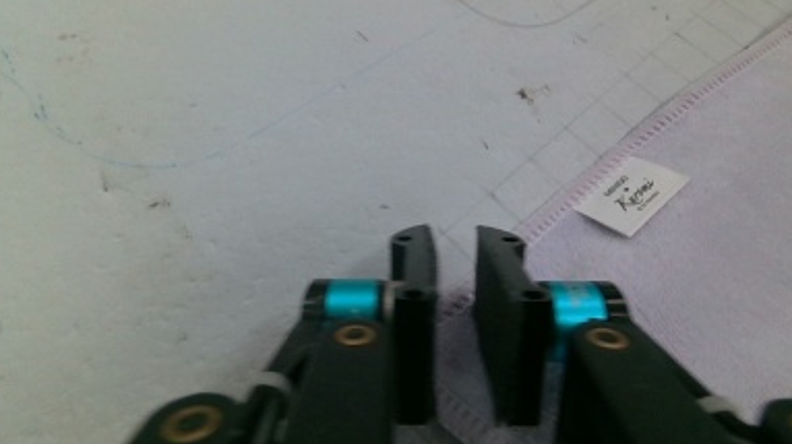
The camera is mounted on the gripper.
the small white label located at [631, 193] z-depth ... 5.3 inches.
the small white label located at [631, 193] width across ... 0.7 inches.
